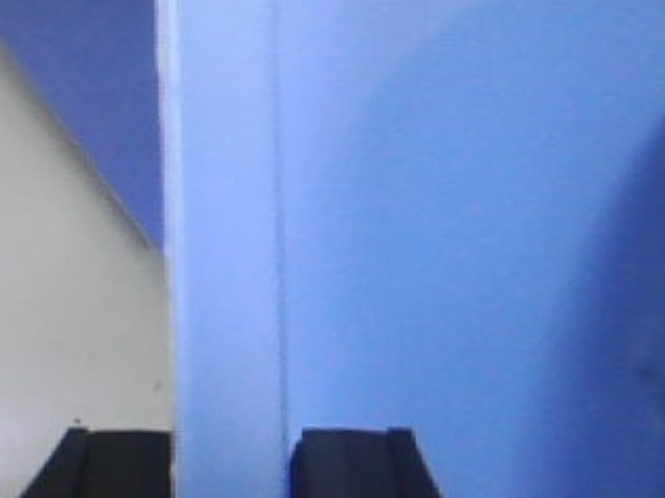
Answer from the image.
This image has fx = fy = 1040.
Q: If I'm looking through this camera, how far away is the spot at [442, 465] (inches)?
A: 7.2 inches.
Q: What's the as-the-crow-flies distance from the spot at [121, 471] to the spot at [442, 465] (inches)?
A: 3.7 inches.
Q: Tell me if the spot at [5, 237] is beyond 100 inches from the camera. (yes/no)
A: No.
